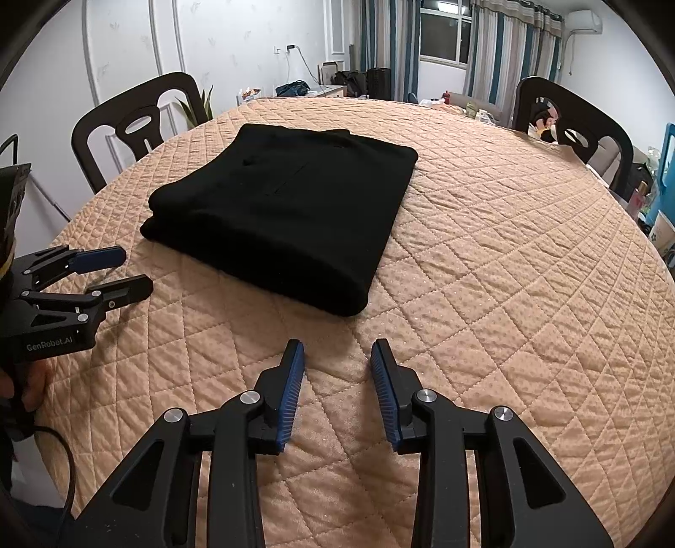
When you look at this photo, can you tell me which of the two, the round table at <485, 246> or the point at <149, 400>, is positioned farther away from the camera that took it?
The round table at <485, 246>.
Please report the distance between the lens and the point at <195, 129>.
43.9 cm.
What's the depth to the point at <306, 162>?
20.1 cm.
What's the range from the camera to the point at <520, 345>?
12.1 cm.
Does the point at <274, 334> lie beyond 7 cm of the camera? Answer yes or no.
Yes.
How far into the scene is the point at <228, 218>, counting from the camera?
14.6 cm.
Guess how far the point at <267, 292> is from the lens.
15.1 cm.
